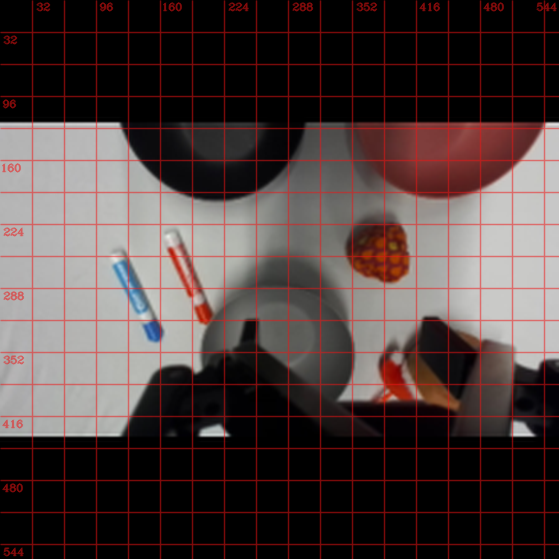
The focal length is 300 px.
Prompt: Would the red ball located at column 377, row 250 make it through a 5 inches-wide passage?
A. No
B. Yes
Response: B

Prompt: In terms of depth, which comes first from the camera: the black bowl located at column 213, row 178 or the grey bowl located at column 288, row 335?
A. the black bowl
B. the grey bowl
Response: A

